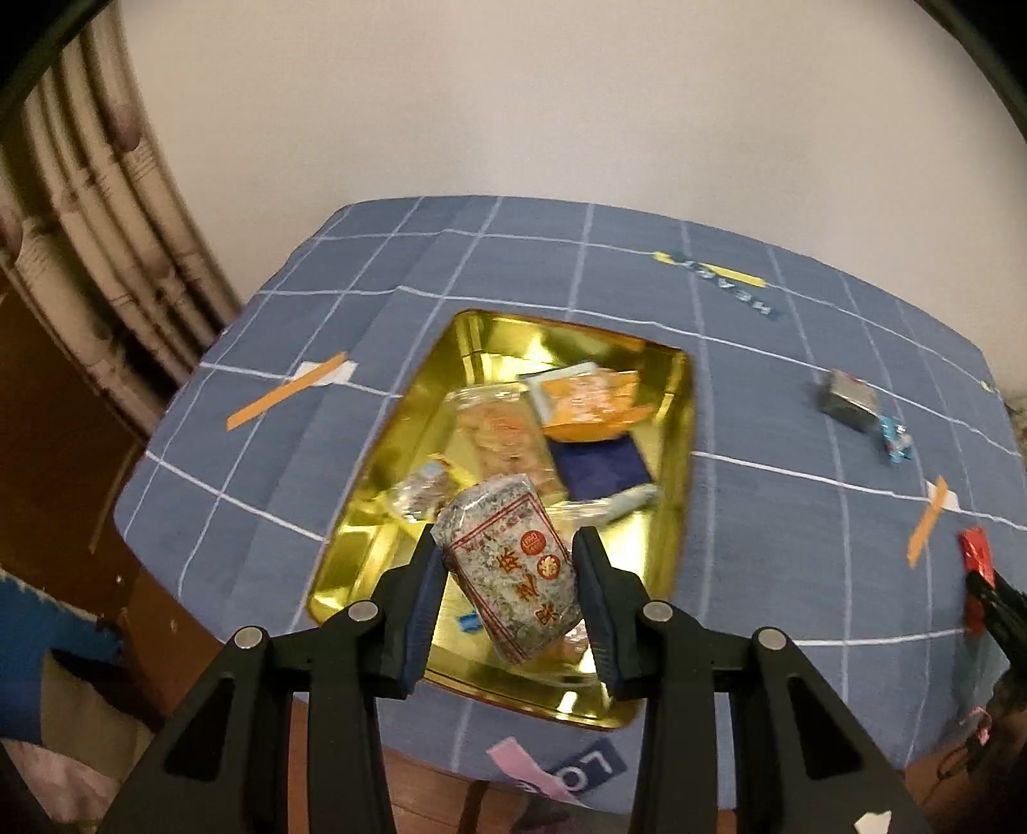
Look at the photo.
Prompt: Suppose another picture is butted against this photo's right edge. Is the open gold tin at column 682, row 411 nearer that shared border than the opposite edge?
Response: yes

Prompt: Judging sizes from this photo as if everything were the same distance away, would you underestimate or overestimate the size of the speckled grey snack packet at column 514, row 565 relative to the orange packet at column 588, row 401?
Response: overestimate

Prompt: If one sentence says the open gold tin at column 682, row 411 is not left of centre and another says the open gold tin at column 682, row 411 is not right of centre, which sentence is wrong, the first or the second?
Response: the second

Prompt: Suppose the orange packet at column 588, row 401 and the speckled grey snack packet at column 514, row 565 were shifted, keeping their distances from the camera, so it looked straight through both. Which would be at the back, the orange packet at column 588, row 401 or the speckled grey snack packet at column 514, row 565?
Response: the orange packet

